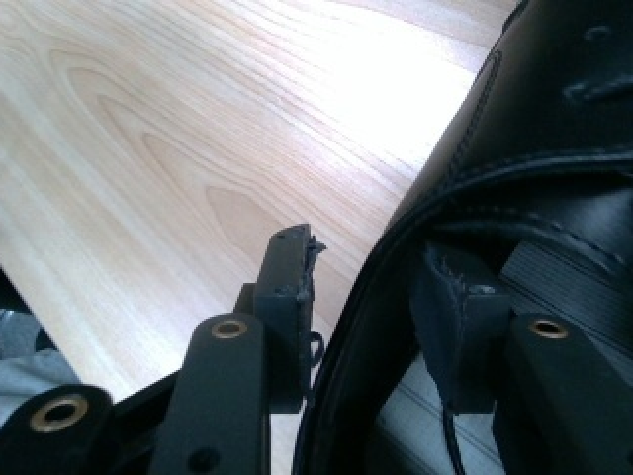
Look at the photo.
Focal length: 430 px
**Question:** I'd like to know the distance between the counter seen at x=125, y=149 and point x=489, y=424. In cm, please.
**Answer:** 23.0 cm

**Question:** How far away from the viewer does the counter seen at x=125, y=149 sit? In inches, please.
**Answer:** 9.8 in

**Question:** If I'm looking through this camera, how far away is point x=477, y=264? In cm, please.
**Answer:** 8.3 cm

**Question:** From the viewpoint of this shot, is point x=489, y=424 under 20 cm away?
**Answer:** yes

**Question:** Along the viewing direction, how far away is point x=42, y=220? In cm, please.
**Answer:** 26.9 cm

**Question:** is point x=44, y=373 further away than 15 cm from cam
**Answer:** yes

